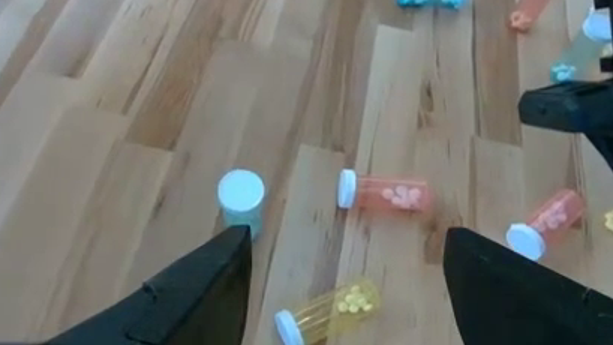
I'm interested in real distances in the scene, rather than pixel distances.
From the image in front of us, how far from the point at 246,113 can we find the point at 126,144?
9.1 centimetres

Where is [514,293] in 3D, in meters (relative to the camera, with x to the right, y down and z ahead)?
(0.034, 0.019, 0.078)

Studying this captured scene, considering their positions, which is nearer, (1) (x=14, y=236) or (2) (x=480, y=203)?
(1) (x=14, y=236)

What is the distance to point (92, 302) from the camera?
301mm

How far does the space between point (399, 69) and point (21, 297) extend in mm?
325

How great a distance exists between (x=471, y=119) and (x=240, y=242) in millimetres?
342

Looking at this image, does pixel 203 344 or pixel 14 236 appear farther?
pixel 14 236

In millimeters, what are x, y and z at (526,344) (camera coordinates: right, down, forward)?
(34, 27, 75)

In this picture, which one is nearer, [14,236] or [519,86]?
[14,236]

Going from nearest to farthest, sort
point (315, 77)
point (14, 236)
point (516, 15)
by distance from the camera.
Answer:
1. point (14, 236)
2. point (315, 77)
3. point (516, 15)

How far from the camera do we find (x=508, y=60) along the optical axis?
0.435 metres

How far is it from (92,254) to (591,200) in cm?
36.6

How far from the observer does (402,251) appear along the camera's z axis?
1.107ft

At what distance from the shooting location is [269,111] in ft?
1.250

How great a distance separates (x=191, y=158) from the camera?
354 millimetres

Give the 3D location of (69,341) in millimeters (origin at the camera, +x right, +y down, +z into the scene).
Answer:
(-29, 20, 59)

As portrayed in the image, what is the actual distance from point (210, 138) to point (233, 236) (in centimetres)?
27.4

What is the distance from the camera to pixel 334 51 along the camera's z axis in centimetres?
41.8

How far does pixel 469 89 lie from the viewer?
0.414 metres

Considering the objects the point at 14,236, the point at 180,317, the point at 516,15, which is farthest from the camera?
the point at 516,15

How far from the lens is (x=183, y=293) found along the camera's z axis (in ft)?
0.236

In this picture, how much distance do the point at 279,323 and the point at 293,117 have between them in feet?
0.523

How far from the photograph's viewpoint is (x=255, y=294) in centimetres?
31.3
